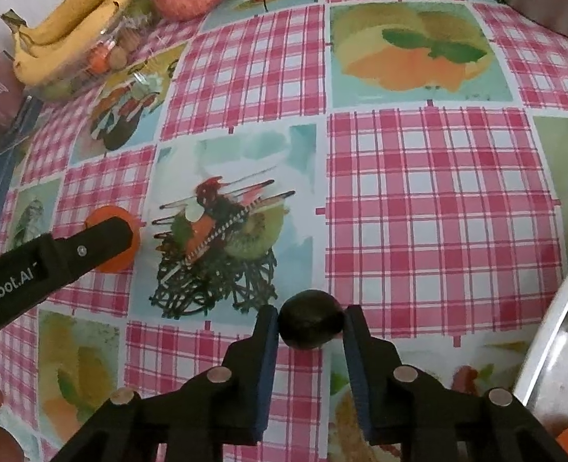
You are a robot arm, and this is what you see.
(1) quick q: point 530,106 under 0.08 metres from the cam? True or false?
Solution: false
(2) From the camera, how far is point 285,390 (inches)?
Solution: 5.4 inches
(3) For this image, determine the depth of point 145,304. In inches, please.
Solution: 6.9 inches
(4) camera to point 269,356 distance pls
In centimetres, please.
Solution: 9.4 centimetres
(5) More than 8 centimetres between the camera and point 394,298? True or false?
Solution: true
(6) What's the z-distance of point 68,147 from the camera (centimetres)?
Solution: 25.8 centimetres
